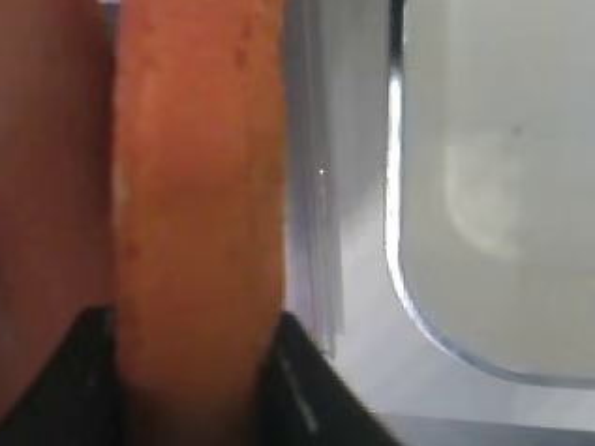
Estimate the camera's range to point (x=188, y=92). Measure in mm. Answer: 89 mm.
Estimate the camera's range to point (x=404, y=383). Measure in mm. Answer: 223 mm.
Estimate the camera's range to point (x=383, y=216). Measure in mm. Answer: 195 mm.
